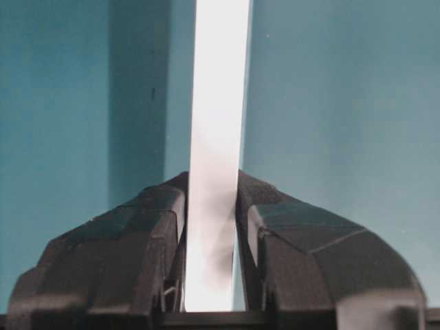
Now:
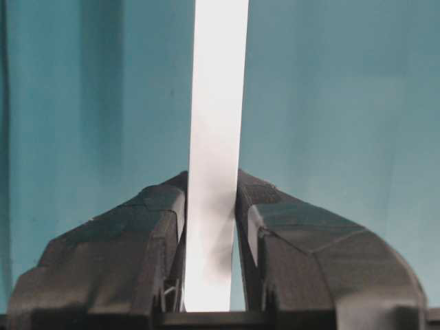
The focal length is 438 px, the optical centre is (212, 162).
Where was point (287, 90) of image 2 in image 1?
[316, 98]
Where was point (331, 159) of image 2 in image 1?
[382, 199]
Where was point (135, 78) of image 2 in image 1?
[91, 84]
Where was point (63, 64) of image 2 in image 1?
out of view
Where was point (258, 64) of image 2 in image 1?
[274, 60]
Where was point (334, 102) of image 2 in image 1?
[387, 114]
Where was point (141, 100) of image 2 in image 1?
[100, 118]
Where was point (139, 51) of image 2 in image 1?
[96, 45]
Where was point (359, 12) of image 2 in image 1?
out of view
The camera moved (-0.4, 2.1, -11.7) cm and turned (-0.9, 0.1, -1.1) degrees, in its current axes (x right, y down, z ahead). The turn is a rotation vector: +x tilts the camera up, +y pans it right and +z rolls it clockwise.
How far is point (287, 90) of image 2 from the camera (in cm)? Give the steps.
Match in image 1: (316, 98)
Lens distortion: small
Without the rotation = (316, 98) rotated by (0.9, -0.1, 1.1) degrees = (317, 93)
Disparity in x = 317 - 287 = 30 px
Pixels from centre = 317 - 212 = 105 px
Depth = (focal length * move right - pixels from centre * move ahead) / disparity = (438 * (-0.4) - 105 * (-11.7)) / 30 = (-175.2 - (-1228.5)) / 30 = 1053.3 / 30 = 35.1 cm
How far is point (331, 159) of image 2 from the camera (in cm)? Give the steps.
Match in image 1: (382, 199)
Lens distortion: small
Without the rotation = (382, 199) rotated by (0.9, -0.1, 1.1) degrees = (380, 195)
Disparity in x = 380 - 331 = 49 px
Pixels from centre = 380 - 212 = 168 px
Depth = (focal length * move right - pixels from centre * move ahead) / disparity = (438 * (-0.4) - 168 * (-11.7)) / 49 = (-175.2 - (-1965.6)) / 49 = 1790.4 / 49 = 36.5 cm
